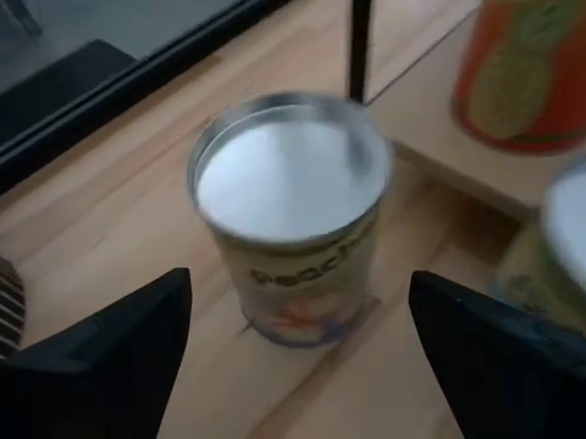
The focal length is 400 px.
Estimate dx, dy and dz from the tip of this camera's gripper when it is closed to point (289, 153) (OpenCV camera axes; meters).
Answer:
(-0.005, -0.042, 0.020)

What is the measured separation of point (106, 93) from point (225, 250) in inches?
8.42

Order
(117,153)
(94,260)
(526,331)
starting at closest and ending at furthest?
(526,331) → (94,260) → (117,153)

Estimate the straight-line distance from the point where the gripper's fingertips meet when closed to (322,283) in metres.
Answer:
0.027

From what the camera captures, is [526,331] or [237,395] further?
[237,395]

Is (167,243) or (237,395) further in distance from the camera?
(167,243)

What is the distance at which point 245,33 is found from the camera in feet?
1.103

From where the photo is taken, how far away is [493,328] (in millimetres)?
77

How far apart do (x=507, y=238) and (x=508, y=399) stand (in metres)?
0.159

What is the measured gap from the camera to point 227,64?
314 mm

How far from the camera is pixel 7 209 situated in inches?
9.71

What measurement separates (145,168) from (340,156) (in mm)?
174

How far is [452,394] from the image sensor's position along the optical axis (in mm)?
91

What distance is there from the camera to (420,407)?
0.170 metres

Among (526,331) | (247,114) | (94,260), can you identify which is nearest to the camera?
(526,331)

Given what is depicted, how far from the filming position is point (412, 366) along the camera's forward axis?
0.590 ft

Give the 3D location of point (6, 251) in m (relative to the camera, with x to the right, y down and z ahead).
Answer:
(-0.173, 0.020, 0.228)

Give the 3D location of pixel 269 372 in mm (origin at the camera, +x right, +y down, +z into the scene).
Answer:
(-11, 71, 182)

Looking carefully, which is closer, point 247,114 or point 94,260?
point 247,114

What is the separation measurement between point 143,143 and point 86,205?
0.194ft

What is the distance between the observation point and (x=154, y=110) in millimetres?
291

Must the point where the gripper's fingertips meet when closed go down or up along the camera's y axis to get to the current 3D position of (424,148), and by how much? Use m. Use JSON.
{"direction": "up", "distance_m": 0.056}

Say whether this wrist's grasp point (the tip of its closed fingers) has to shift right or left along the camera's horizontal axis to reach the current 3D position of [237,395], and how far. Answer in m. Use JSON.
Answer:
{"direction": "left", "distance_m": 0.030}

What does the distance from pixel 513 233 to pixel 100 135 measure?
27.3 centimetres

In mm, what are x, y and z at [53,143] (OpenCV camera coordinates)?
(-167, -53, 266)

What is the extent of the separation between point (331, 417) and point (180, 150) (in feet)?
0.620

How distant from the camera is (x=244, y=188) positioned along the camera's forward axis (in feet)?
0.400
